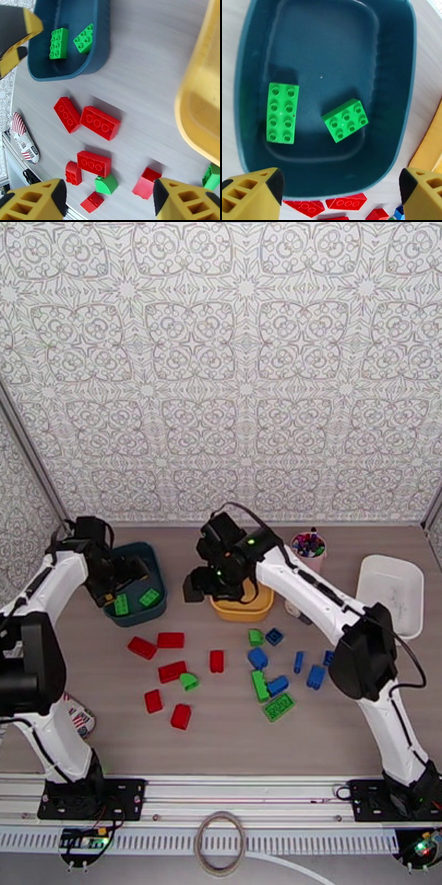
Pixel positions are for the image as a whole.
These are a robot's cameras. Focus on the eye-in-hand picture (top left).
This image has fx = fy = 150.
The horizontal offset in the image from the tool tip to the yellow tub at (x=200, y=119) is 0.121 meters to the right.
